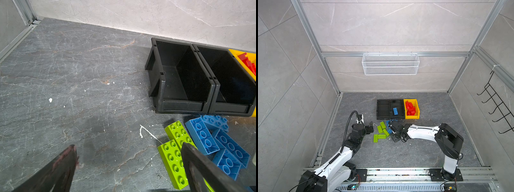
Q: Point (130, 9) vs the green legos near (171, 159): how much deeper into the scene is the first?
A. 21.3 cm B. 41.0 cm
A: A
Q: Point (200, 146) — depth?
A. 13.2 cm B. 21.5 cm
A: B
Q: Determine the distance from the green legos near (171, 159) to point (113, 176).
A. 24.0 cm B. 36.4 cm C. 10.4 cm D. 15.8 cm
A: C
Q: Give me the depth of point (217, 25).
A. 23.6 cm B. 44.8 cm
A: B
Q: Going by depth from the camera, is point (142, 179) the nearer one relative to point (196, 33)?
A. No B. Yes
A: B
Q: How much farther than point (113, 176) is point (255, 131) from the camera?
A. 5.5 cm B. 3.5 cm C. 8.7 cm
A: C
